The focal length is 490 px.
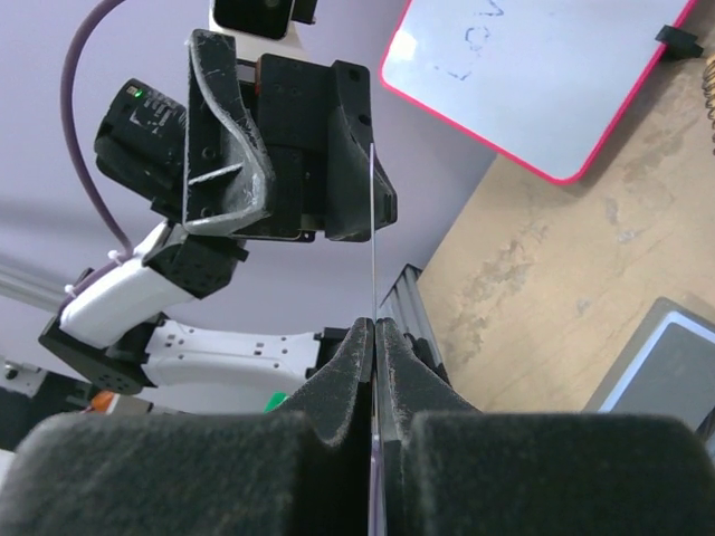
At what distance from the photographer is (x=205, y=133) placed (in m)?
0.245

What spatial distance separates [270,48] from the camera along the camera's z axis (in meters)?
0.282

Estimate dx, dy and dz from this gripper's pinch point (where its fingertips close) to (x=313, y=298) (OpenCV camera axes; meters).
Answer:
(-0.081, 0.036, 0.702)

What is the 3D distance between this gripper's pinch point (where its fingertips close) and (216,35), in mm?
181

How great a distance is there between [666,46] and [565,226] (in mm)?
179

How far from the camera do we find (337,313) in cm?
86.8

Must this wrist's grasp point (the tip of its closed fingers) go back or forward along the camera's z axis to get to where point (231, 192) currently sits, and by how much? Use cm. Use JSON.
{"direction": "forward", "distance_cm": 9.0}

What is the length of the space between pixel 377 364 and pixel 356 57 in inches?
25.45

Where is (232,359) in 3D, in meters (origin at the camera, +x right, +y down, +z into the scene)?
(-0.133, 0.098, 0.526)

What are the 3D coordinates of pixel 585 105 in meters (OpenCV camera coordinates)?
(0.221, -0.157, 0.460)

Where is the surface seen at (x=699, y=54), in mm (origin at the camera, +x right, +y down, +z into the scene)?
(292, -183, 399)

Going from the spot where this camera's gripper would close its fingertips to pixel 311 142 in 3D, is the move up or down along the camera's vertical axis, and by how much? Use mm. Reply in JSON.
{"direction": "up", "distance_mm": 87}

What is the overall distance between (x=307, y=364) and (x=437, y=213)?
1.227 feet

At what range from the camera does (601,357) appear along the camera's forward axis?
37.4cm

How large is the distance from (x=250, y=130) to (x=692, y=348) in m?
0.279

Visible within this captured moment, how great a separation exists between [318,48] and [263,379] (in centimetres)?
44.4

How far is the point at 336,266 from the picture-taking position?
824 millimetres

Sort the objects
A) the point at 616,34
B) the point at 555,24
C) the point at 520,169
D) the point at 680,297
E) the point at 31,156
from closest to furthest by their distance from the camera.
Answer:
the point at 680,297 → the point at 616,34 → the point at 555,24 → the point at 520,169 → the point at 31,156

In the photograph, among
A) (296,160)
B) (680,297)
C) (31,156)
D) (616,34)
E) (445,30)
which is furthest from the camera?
(31,156)

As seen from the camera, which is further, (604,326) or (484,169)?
(484,169)

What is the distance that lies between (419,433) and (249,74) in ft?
0.875

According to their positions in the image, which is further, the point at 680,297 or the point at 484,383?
the point at 484,383

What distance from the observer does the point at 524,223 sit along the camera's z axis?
55.9 centimetres

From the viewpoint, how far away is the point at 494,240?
60.6 cm

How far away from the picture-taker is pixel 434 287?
2.356 ft

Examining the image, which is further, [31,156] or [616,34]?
[31,156]

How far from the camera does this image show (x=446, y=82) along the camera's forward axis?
0.557m
